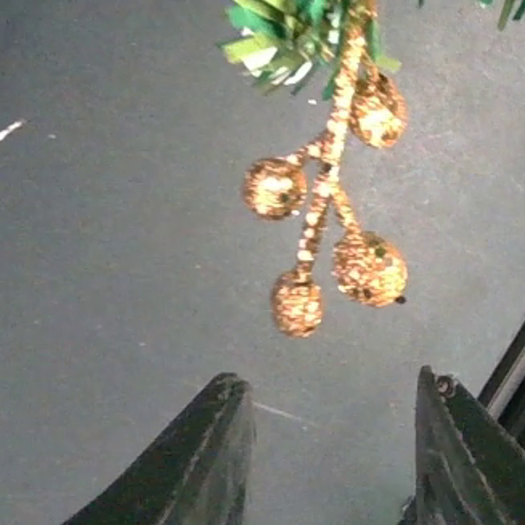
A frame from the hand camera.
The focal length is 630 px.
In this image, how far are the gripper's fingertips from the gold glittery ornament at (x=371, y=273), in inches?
From the end effector fingertips to the gold glittery ornament at (x=371, y=273) it is 1.2 in.
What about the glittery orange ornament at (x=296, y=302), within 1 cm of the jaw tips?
no
